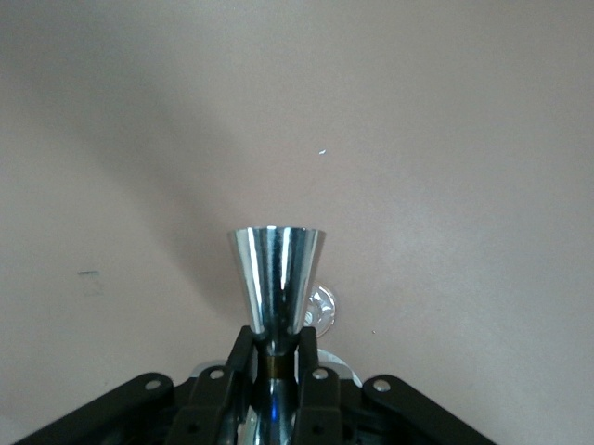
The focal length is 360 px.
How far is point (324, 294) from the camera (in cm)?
34.8
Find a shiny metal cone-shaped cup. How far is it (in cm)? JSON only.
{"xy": [277, 257], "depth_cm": 13.3}
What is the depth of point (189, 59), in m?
0.30
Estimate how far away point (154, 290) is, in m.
0.34
